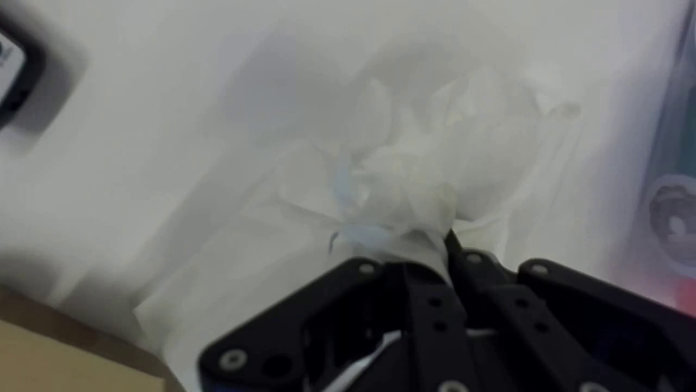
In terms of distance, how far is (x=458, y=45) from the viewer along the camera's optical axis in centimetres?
18.1

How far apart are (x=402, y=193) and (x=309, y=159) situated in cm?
6.6

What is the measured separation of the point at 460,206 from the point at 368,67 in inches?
3.16

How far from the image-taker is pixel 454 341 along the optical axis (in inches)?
3.29

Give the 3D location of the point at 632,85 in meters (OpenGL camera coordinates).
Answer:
(0.134, 0.053, -0.190)

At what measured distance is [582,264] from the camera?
222 mm

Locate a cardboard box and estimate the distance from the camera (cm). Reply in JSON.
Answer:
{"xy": [66, 354], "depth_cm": 17.3}

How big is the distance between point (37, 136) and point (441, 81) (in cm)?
19.1

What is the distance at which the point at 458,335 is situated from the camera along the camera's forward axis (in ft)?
0.282

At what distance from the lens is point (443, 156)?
146mm

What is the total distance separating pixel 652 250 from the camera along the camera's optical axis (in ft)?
0.720

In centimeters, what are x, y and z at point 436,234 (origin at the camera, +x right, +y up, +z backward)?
(3.1, -1.3, -14.5)

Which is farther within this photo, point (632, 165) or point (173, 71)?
point (632, 165)

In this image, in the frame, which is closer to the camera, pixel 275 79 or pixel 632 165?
pixel 275 79

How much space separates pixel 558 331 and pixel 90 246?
8.57 inches

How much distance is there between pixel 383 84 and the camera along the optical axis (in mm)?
186

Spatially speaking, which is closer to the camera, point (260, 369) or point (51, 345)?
point (260, 369)

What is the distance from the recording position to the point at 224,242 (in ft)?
0.668
